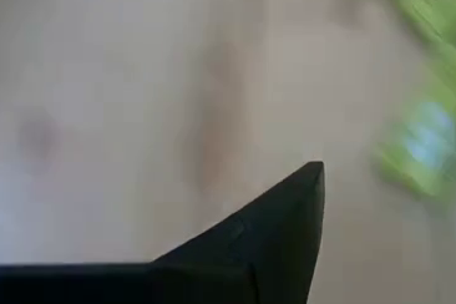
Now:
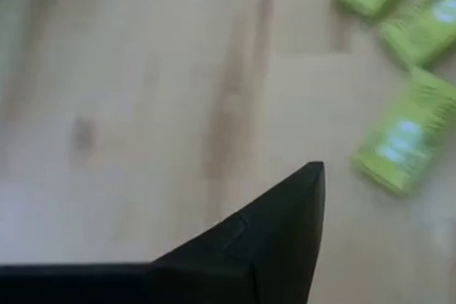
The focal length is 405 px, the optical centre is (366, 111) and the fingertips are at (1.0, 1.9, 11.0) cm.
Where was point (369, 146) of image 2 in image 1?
[389, 139]
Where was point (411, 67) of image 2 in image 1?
[440, 44]
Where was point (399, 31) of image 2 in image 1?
[424, 0]
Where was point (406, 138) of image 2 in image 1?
[434, 130]
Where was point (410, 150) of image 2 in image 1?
[438, 144]
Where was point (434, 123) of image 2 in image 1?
out of view
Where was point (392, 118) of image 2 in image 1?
[417, 105]
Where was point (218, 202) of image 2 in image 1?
[209, 203]
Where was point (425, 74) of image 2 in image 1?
out of view
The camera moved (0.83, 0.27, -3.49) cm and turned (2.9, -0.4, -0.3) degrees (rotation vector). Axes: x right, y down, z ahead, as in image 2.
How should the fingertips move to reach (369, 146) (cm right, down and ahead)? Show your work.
Match in image 1: (389, 139)
Lens distortion: small
Without the rotation = (389, 139) rotated by (-2.9, 0.4, 0.3) degrees = (392, 160)
Parallax in x = 392 - 369 = 23 px
Pixels from centre = 392 - 366 = 26 px
Depth = (focal length * move right - pixels from centre * move ahead) / parallax = (405 * 0.83 - 26 * (-3.49)) / 23 = (336.15 - (-90.74)) / 23 = 426.89 / 23 = 18.6 cm
Right of the camera = (x - centre x) * depth / focal length = (369 - 366) * 18.6 / 405 = 0.1 cm
Down from the camera = (y - centre y) * depth / focal length = (146 - 111) * 18.6 / 405 = 1.6 cm
From the fingertips = (right, down, depth) - fingertips = (0.1, 1.6, 18.6) - (1.0, 1.9, 11.0) = (-0.9, -0.3, 7.6) cm
Would the fingertips close on that exact spot? no
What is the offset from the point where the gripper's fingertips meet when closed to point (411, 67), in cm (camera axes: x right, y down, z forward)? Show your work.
Match in image 1: (440, 44)
Lens distortion: small
Without the rotation = (440, 44) rotated by (-2.9, 0.4, 0.3) degrees = (443, 65)
Parallax in x = 443 - 411 = 32 px
Pixels from centre = 443 - 366 = 77 px
Depth = (focal length * move right - pixels from centre * move ahead) / parallax = (405 * 0.83 - 77 * (-3.49)) / 32 = (336.15 - (-268.73)) / 32 = 604.88 / 32 = 18.9 cm
Right of the camera = (x - centre x) * depth / focal length = (411 - 366) * 18.9 / 405 = 2.1 cm
Down from the camera = (y - centre y) * depth / focal length = (67 - 111) * 18.9 / 405 = -2.1 cm
From the fingertips = (right, down, depth) - fingertips = (2.1, -2.1, 18.9) - (1.0, 1.9, 11.0) = (1.1, -4.0, 7.9) cm
Would the fingertips close on that exact spot? no
